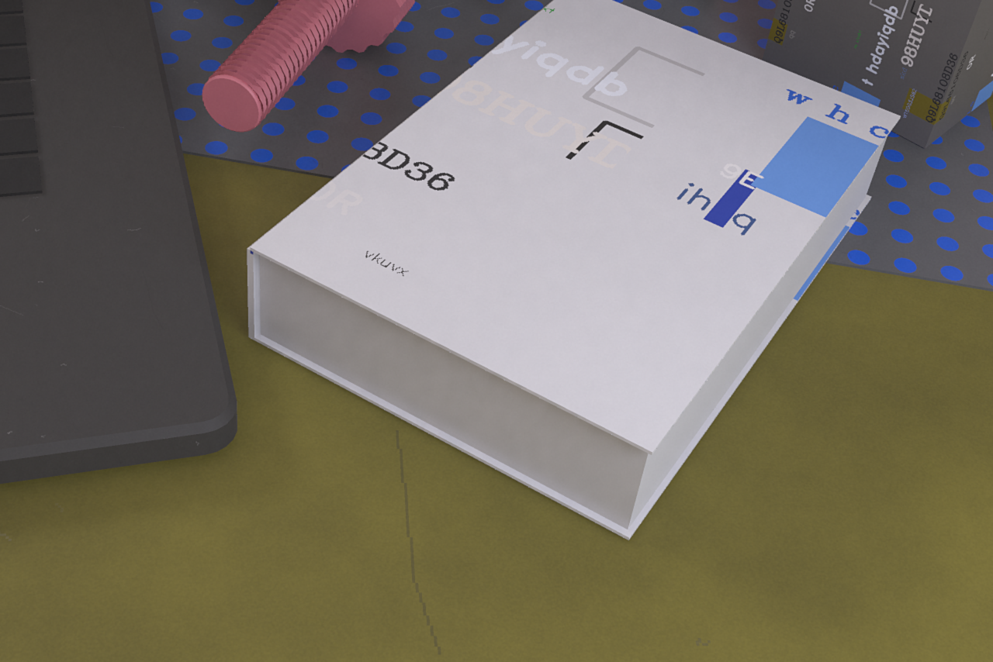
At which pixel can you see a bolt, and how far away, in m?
(292, 52), 0.440 m

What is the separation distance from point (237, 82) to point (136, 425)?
4.71 inches

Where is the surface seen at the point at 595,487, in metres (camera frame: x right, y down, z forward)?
(0.024, 0.038, 0.352)

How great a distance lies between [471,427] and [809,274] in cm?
12.8

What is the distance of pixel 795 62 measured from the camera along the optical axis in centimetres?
50.8

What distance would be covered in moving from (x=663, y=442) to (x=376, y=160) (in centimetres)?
11.7

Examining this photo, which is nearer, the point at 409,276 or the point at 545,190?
the point at 409,276

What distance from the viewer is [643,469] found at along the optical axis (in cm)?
33.9

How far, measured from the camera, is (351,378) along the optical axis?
38.0cm

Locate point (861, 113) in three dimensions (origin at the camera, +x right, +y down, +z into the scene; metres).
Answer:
(0.112, -0.067, 0.442)

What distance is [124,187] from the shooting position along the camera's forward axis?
412 mm

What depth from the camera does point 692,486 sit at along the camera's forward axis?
0.370 m

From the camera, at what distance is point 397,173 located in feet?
1.301

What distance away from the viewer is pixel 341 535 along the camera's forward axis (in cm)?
34.7

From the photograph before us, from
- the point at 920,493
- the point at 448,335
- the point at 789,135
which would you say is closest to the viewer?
the point at 448,335

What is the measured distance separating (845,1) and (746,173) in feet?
0.344

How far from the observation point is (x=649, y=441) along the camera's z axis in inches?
13.14
